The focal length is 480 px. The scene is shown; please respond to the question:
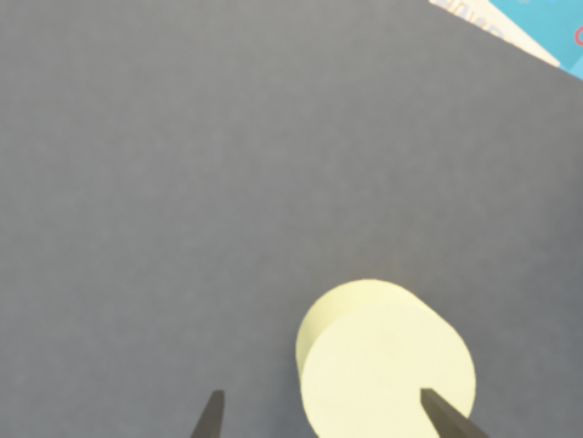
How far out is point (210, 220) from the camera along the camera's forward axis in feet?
0.651

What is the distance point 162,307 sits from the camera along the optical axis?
0.658 ft

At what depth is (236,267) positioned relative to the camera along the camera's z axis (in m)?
0.201

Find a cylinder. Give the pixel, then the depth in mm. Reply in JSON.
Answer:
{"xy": [378, 363], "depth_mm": 171}

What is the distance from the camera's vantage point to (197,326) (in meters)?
0.202

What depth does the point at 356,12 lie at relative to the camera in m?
0.194

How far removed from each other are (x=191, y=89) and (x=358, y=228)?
0.296 feet

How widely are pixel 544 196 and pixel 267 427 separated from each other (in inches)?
6.01

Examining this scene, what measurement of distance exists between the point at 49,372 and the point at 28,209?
0.235 ft

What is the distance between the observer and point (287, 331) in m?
0.204

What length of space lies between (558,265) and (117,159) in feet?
0.623

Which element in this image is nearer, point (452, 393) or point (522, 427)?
point (452, 393)

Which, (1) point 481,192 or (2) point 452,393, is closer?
(2) point 452,393

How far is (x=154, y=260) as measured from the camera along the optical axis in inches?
7.83

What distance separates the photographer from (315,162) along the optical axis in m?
0.199

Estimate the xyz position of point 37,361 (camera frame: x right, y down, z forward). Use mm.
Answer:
(-111, 62, 200)

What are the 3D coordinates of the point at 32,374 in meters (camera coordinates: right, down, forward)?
(-0.113, 0.068, 0.200)
